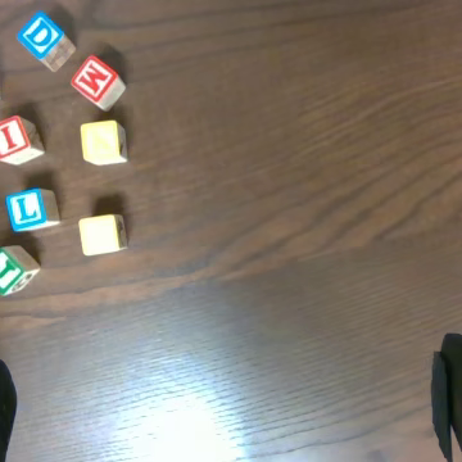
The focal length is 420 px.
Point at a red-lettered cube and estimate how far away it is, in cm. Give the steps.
Location: (14, 135)
Opposite edges: (7, 120), (24, 162)
Span in the image = √((24 − 7)² + (162 − 120)²) = 45 px
Physical span ≈ 3.7 cm
Distance from the camera = focal length × physical span / span in the image = 420 × 3.7 / 45 = 34.5 cm
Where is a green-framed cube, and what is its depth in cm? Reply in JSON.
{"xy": [12, 268], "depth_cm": 35.1}
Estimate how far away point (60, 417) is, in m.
0.382
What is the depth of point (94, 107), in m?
0.376
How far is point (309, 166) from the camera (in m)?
0.370
